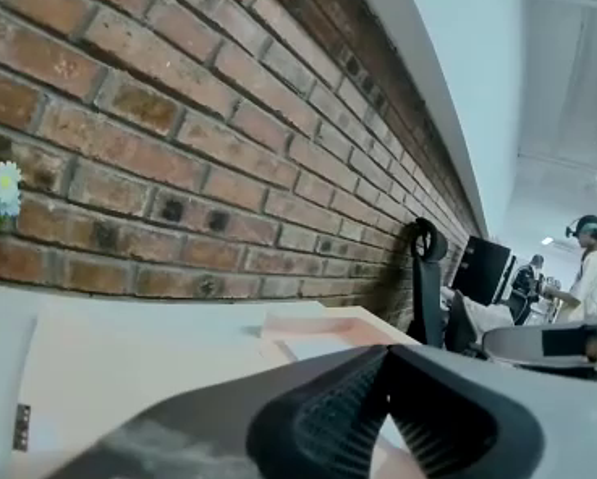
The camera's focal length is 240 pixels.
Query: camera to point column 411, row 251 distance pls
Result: Point column 411, row 251 sits about 36.5 inches away.
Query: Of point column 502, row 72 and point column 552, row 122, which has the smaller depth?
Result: Point column 502, row 72 is in front.
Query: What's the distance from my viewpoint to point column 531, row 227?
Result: The camera is 105.8 inches from point column 531, row 227.
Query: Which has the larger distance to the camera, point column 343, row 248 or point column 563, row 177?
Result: The farther one is point column 563, row 177.
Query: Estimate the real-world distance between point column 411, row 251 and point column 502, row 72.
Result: roughly 42.3 inches
